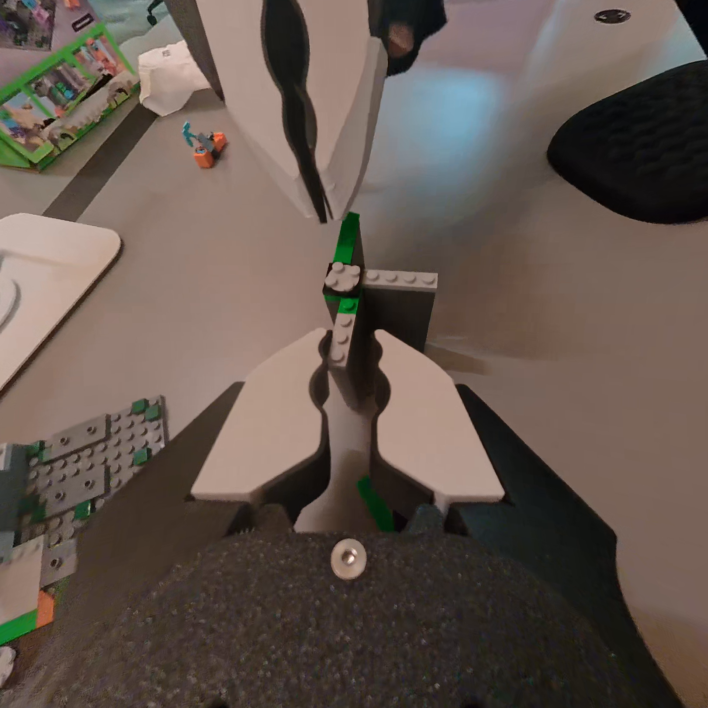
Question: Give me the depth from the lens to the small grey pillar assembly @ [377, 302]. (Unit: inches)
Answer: About 5.5 in

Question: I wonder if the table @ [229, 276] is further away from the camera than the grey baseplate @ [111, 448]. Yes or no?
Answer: Yes

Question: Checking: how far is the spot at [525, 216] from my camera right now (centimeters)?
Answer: About 22.0 cm

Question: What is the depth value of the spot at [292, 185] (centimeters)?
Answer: About 12.0 cm

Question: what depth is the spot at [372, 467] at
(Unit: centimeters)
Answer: About 7.4 cm

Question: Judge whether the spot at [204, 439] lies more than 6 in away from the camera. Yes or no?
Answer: No

